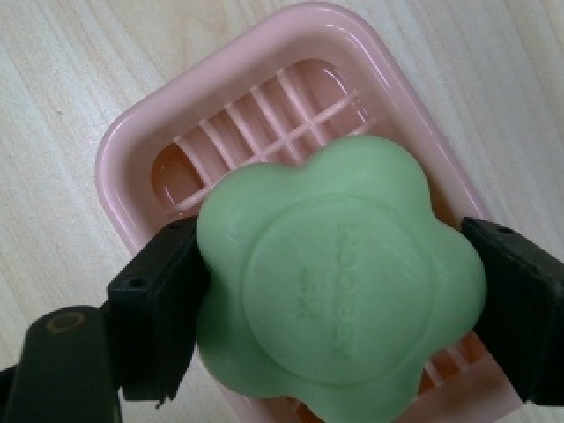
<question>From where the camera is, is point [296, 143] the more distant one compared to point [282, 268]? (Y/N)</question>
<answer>Y</answer>
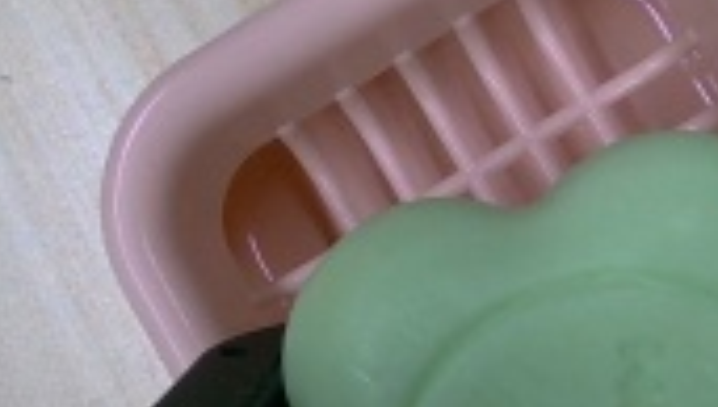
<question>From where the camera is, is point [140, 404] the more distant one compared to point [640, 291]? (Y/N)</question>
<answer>Y</answer>
